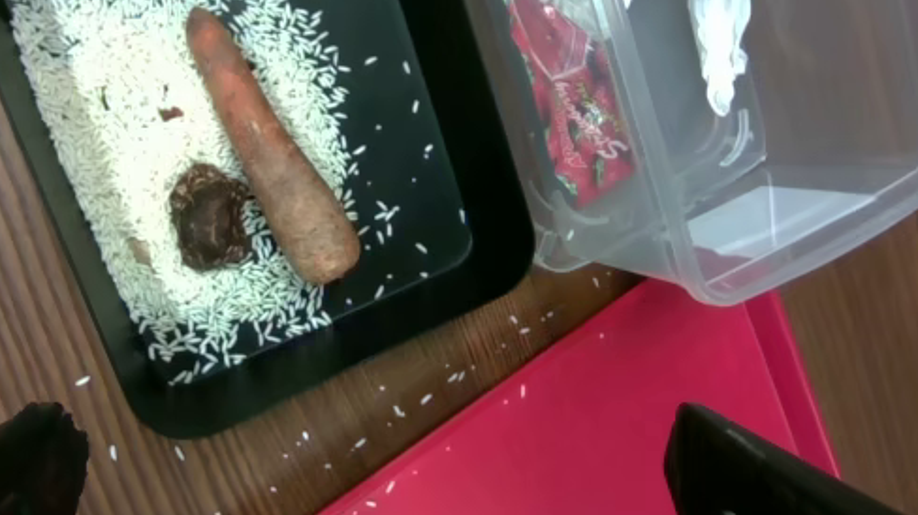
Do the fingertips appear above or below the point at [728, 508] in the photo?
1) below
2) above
2)

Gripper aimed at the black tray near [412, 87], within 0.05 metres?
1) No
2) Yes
2)

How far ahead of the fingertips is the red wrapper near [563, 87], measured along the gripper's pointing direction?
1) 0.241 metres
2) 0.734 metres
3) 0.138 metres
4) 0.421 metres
1)

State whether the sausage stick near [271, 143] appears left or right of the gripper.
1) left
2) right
1)

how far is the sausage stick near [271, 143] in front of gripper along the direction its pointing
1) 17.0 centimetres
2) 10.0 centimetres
1)

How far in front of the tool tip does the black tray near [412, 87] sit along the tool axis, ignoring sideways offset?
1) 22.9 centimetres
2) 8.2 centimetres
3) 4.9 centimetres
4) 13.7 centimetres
1)

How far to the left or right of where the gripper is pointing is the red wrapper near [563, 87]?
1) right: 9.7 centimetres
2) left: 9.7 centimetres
1)

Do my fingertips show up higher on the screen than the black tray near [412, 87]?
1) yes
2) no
2)

